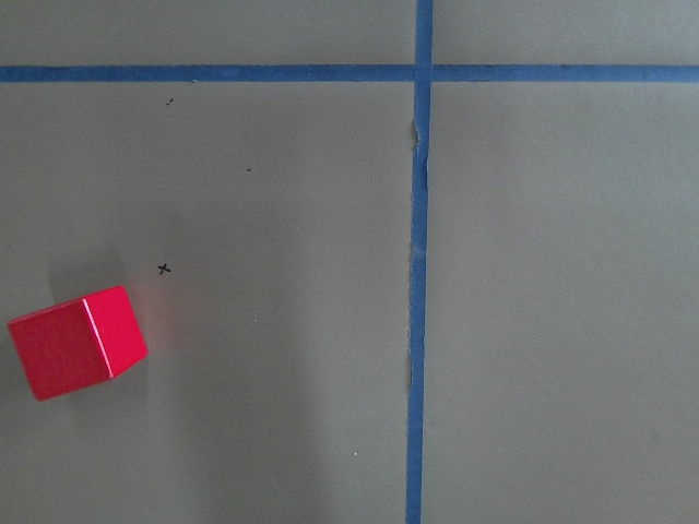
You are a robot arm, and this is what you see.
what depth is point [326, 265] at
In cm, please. 32.6
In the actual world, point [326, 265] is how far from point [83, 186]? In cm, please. 16.4
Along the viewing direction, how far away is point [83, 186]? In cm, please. 32.5
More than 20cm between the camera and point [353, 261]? Yes
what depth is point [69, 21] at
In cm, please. 31.5
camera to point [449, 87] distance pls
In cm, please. 31.4
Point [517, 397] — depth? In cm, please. 33.2
